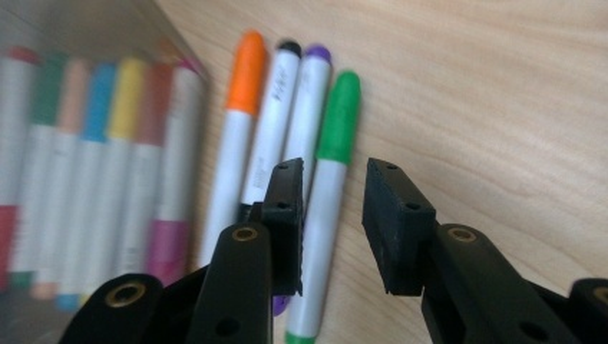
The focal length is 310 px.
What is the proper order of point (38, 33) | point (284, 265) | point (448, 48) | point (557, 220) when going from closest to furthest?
point (284, 265)
point (557, 220)
point (448, 48)
point (38, 33)

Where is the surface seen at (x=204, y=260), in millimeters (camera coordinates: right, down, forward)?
(-49, 44, 153)

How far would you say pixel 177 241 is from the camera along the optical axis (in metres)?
0.16

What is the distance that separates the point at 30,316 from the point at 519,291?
0.23 m

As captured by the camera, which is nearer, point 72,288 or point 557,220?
point 557,220

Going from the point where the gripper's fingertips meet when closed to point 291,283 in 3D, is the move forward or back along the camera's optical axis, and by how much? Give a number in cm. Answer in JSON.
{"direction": "back", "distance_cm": 3.2}

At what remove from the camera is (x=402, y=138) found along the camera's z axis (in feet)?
0.52

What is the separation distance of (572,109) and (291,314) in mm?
162

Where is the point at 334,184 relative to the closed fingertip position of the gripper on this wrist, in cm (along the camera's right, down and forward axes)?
(0.6, -0.1, 3.6)

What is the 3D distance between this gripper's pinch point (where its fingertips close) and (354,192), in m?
0.05

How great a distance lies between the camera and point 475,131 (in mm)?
152

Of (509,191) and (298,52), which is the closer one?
(509,191)

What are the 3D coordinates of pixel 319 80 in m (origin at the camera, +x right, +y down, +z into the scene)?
(0.008, -0.046, 0.158)

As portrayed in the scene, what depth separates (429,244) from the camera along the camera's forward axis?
0.241 feet

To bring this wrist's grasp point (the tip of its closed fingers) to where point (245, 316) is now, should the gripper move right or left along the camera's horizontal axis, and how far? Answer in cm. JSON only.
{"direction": "left", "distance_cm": 1.8}

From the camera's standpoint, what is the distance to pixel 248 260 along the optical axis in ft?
0.20

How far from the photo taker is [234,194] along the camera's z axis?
15.8 centimetres

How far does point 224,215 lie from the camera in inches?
6.13

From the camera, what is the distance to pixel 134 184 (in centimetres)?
15.9

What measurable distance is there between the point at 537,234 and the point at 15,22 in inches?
12.51

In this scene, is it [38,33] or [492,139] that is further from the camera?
[38,33]

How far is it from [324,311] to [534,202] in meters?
0.11

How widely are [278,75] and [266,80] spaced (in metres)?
0.01

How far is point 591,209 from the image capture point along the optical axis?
13.7 centimetres

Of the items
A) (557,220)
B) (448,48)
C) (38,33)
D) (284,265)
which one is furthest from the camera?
(38,33)

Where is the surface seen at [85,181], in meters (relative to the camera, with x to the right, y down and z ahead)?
(-0.117, 0.005, 0.167)

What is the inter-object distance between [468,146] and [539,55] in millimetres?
57
